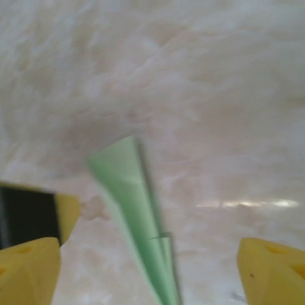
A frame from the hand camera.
**Question:** For this image, determine the depth of pixel (192,187). Answer in centimeters. Digits only.
**Answer:** 21.2

**Question:** Say the depth of pixel (213,41). Answer in centimeters. Digits only.
**Answer:** 22.3

**Question:** What's the straight distance from pixel (293,205) over to the paper plane located at (135,209) (centimeters)? Digits only.
**Answer:** 13.2

**Question:** Estimate the camera's range to the paper plane located at (135,209). Answer in centimeters. Digits only.
**Answer:** 23.8

**Question:** How far does pixel (39,235) lie from the point of view of this shot (centimeters)? Digits only.
**Answer:** 13.9

**Question:** What's nearer the camera in this picture, pixel (293,205) or pixel (246,49)?
**Answer:** pixel (293,205)

